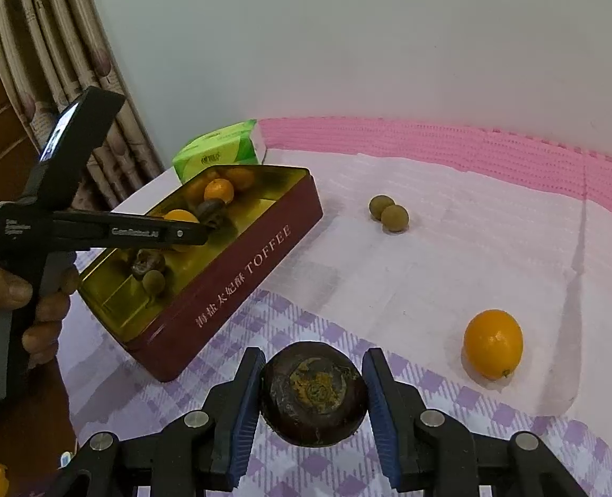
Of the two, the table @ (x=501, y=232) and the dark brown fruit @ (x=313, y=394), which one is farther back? the table
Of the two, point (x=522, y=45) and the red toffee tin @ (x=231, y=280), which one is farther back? point (x=522, y=45)
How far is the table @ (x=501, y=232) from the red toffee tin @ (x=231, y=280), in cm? approximately 23.5 centimeters
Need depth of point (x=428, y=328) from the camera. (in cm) approximately 20.3 centimeters
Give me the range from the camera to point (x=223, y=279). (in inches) approximately 9.7 inches
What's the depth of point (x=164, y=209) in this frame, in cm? approximately 37.5 centimeters
